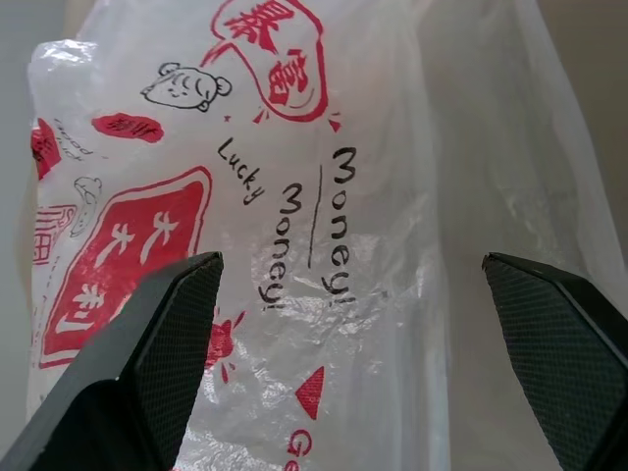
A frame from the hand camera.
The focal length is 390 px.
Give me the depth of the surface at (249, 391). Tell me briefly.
The depth is 15.1 centimeters.
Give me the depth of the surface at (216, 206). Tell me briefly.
The depth is 18.5 centimeters.
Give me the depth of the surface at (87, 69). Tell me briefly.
The depth is 22.8 centimeters.
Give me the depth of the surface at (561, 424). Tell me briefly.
The depth is 7.3 centimeters.
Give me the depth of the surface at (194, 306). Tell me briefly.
The depth is 8.2 centimeters.
